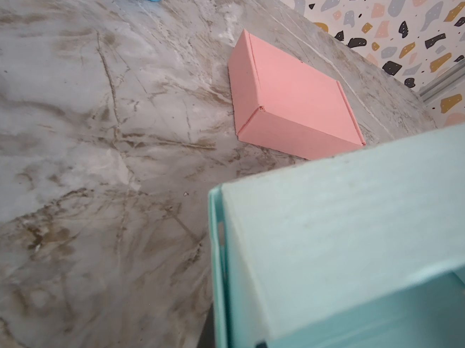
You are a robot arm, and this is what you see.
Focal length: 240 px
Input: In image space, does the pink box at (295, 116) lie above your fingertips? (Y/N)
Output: Y.
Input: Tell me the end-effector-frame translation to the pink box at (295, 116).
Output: Right by 6.5 cm, then up by 3.6 cm, then forward by 16.7 cm.
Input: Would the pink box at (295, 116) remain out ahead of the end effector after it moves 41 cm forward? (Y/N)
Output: N.
